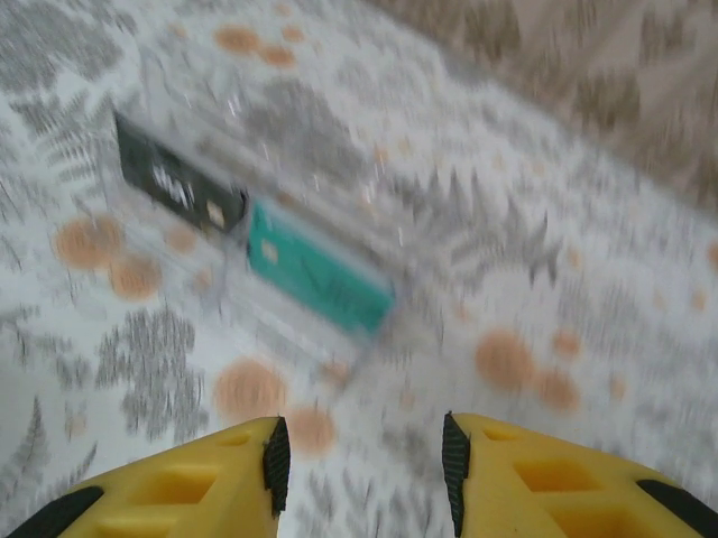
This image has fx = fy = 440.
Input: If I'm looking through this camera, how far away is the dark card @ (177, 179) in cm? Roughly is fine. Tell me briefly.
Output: The distance from the camera to the dark card @ (177, 179) is 25 centimeters.
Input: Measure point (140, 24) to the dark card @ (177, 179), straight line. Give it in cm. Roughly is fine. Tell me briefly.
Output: The dark card @ (177, 179) lies at a distance from point (140, 24) of about 24 centimeters.
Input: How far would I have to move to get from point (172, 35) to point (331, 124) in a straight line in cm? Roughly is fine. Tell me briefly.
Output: The direct distance between point (172, 35) and point (331, 124) works out to 17 centimeters.
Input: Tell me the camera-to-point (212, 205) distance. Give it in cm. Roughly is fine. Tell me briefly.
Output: Looking through the camera, point (212, 205) is about 25 centimeters away.
